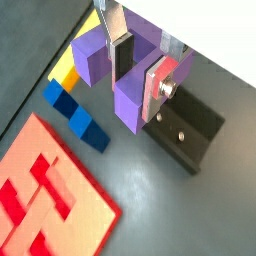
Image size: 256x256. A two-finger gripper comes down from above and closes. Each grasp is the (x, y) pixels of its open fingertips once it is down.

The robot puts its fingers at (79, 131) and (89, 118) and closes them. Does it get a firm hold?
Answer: No

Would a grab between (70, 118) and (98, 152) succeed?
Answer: Yes

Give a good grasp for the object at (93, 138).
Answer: [[76, 137], [93, 113]]

